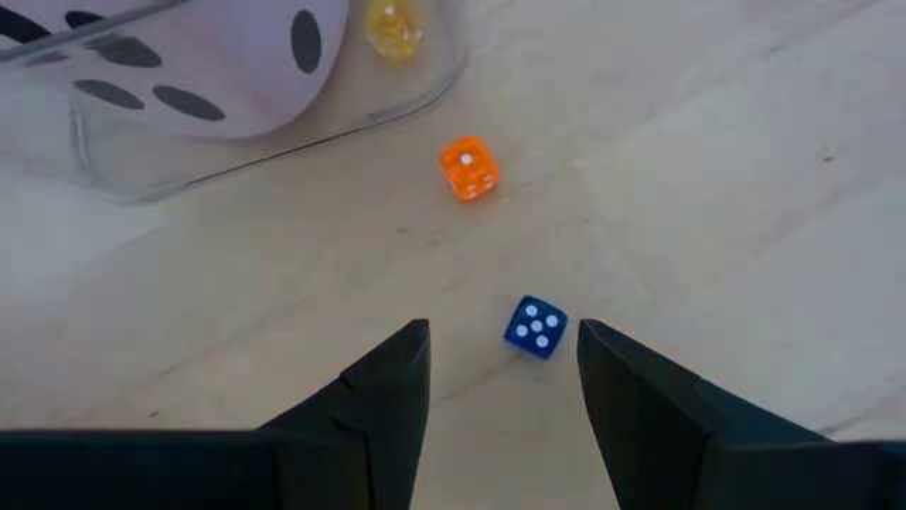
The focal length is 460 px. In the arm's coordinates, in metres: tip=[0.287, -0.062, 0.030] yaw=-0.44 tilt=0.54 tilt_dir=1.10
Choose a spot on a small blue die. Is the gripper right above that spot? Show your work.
Small blue die: at (535, 327)
Going straight down, the gripper lands at: (489, 341)
Error right in the image ≈ 0.012 m
Error up in the image ≈ 0.003 m
Image right, in the arm's axes = (cos(yaw), sin(yaw)) = (cos(-0.44), sin(-0.44)) = (0.905, -0.426)
Image up, in the arm's axes = (-sin(yaw), cos(yaw)) = (0.426, 0.905)
Move = error right * image right + error up * image up = 0.012 * (0.905, -0.426) + 0.003 * (0.426, 0.905) = (0.012, -0.002) m
Goal = tip + move = (0.287, -0.062) + (0.012, -0.002) = (0.299, -0.064) m
Length of the move = sqrt(0.012^2 + (-0.002)^2) = 0.012 m
Lined up (within 0.02 m)? 0.012 < 0.02, so yes
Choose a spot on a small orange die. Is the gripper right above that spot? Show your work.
Small orange die: at (467, 160)
Going straight down, the gripper lands at: (489, 341)
Error right in the image ≈ -0.007 m
Error up in the image ≈ 0.052 m
Image right, in the arm's axes = (cos(yaw), sin(yaw)) = (cos(-0.44), sin(-0.44)) = (0.905, -0.426)
Image up, in the arm's axes = (-sin(yaw), cos(yaw)) = (0.426, 0.905)
Move = error right * image right + error up * image up = -0.007 * (0.905, -0.426) + 0.052 * (0.426, 0.905) = (0.016, 0.050) m
Goal = tip + move = (0.287, -0.062) + (0.016, 0.050) = (0.303, -0.012) m
Length of the move = sqrt(0.016^2 + 0.050^2) = 0.052 m
Lined up (within 0.02 m)? 0.052 >= 0.02, so no
